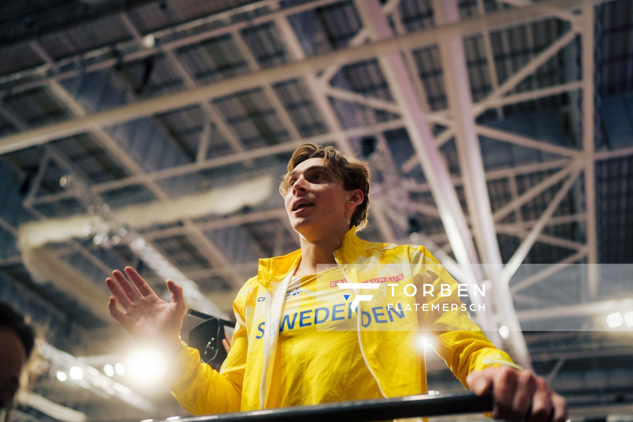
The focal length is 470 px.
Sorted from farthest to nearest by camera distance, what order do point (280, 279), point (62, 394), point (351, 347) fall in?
point (62, 394) → point (280, 279) → point (351, 347)

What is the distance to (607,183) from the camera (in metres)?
9.13

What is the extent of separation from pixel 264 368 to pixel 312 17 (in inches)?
271

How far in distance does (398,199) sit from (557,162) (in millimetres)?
2823

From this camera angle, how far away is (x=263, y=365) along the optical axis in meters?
1.45

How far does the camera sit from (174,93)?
18.5 ft

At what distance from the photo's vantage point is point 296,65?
519 centimetres

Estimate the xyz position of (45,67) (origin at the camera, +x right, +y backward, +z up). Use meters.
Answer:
(-4.31, -7.52, 2.29)

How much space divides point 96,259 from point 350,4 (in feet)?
30.3

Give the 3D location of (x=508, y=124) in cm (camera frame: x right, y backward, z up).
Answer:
(343, -844, 155)

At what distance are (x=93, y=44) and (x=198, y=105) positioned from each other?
200cm

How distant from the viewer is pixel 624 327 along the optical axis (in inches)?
413

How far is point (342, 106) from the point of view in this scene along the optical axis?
8.19 metres

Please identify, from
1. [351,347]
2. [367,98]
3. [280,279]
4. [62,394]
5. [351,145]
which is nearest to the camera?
[351,347]

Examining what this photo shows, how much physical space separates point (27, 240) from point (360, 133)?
7.60 m

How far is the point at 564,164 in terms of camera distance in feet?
26.7

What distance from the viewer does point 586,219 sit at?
9078mm

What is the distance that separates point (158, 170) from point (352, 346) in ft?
28.7

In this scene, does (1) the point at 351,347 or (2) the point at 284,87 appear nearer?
(1) the point at 351,347

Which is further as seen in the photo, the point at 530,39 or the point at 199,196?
the point at 199,196

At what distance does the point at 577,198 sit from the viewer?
9.11 metres

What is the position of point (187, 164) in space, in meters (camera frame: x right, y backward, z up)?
(-2.70, -9.88, 0.98)

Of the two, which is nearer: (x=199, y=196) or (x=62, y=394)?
(x=199, y=196)
